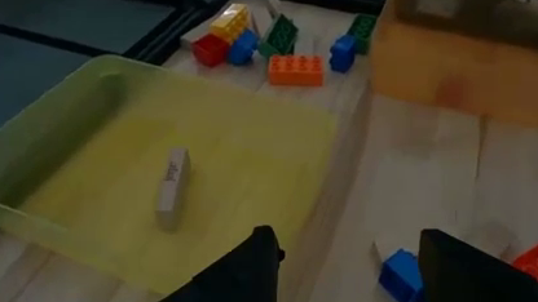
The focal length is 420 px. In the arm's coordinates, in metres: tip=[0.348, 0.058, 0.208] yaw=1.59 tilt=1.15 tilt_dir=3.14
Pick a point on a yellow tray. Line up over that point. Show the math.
Yellow tray: pixel (36, 155)
Where the gripper would land: below the picture
Offset right in the picture: about -0.255 m
Offset up in the picture: about 0.215 m
Picture right, in the arm's axes = (cos(yaw), sin(yaw)) = (cos(1.59), sin(1.59)) = (-0.019, 1.000)
Picture up, in the arm's axes = (-sin(yaw), cos(yaw)) = (-1.000, -0.019)
Move = offset right * picture right + offset up * picture up = -0.255 * (-0.019, 1.000) + 0.215 * (-1.000, -0.019) = (-0.210, -0.259) m
Goal = tip + move = (0.348, 0.058) + (-0.210, -0.259) = (0.138, -0.201) m
Distance to move = sqrt((-0.210)^2 + (-0.259)^2) = 0.333 m
Lined up already (within 0.02 m)? 0.333 >= 0.02, so no
